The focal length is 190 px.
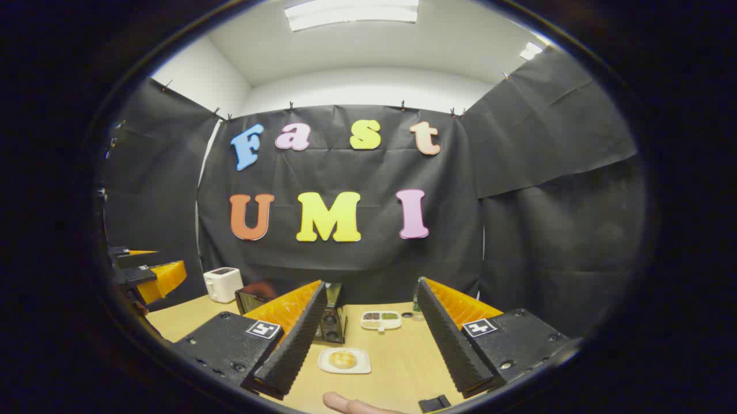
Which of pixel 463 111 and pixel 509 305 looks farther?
pixel 463 111

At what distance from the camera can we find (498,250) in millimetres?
762

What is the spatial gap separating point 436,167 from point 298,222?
85.9cm

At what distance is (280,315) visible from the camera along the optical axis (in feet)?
0.277

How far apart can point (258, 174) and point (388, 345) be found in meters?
1.144

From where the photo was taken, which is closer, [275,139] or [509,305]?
[509,305]

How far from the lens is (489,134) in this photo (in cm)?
82.0

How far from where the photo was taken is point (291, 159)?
984 mm

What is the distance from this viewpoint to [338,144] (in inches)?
39.95

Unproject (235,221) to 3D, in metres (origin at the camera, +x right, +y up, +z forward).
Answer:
(-0.802, -0.074, 0.875)

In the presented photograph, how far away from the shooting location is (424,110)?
1.104 metres

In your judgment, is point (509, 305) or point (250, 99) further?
point (250, 99)

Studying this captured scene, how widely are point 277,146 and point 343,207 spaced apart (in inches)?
23.97

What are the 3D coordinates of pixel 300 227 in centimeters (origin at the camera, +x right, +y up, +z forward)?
(-37.2, -10.5, 93.2)

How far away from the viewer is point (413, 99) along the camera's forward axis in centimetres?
118.3

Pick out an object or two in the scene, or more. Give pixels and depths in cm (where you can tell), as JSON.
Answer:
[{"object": "toaster", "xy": [223, 283], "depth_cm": 58.0}, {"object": "oven", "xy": [331, 319], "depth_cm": 41.6}, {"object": "white plate", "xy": [360, 367]}]

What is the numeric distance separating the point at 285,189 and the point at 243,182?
0.299m

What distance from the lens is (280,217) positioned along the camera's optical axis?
0.928 metres
